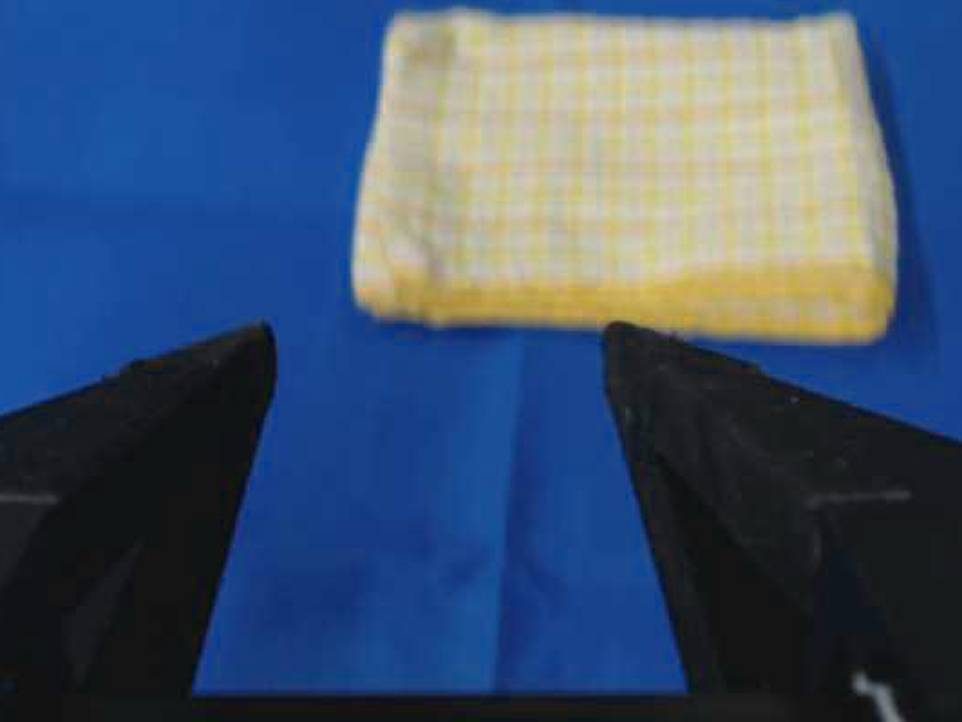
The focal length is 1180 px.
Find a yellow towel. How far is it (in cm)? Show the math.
Location: (574, 171)
Endpoints: (363, 171), (888, 179)
Size in pixels = sqrt((888 - 363)^2 + (179 - 171)^2) = 525 px
Real size: about 17.8 cm
Depth = focal length * real size / size in pixels = 1180 * 17.8 / 525 = 40.0 cm
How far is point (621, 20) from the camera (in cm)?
47.0
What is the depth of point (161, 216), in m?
0.435
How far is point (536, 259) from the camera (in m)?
0.394
